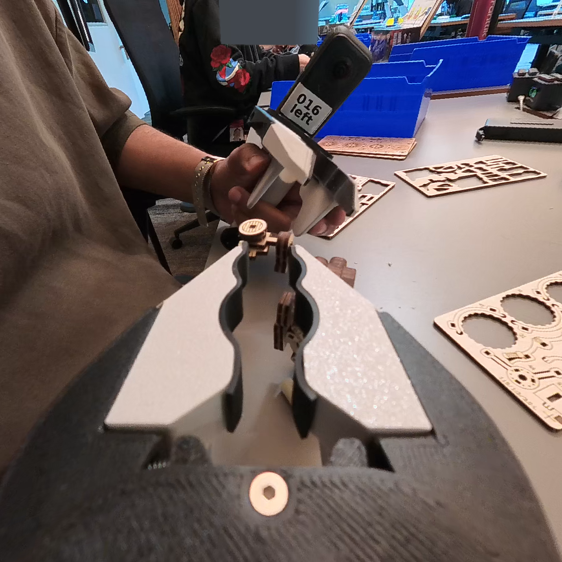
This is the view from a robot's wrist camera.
In camera coordinates, the surface at (387,49) has a depth of 40.9 inches.
From the lens, the surface at (25,412) is about 6.5 inches away.
Of the surface at (166,210) and the surface at (72,114), the one in front from the camera's view is the surface at (72,114).
The distance separating the worktop near (445,265) and the surface at (72,114) is roughly 13.8 inches.
The surface at (416,148) is at a depth of 21.4 inches.
The distance from the camera to the worktop near (445,265) exceeds that to the surface at (476,551) by 9.8 inches.
The depth of the surface at (36,412) is 6.6 inches.
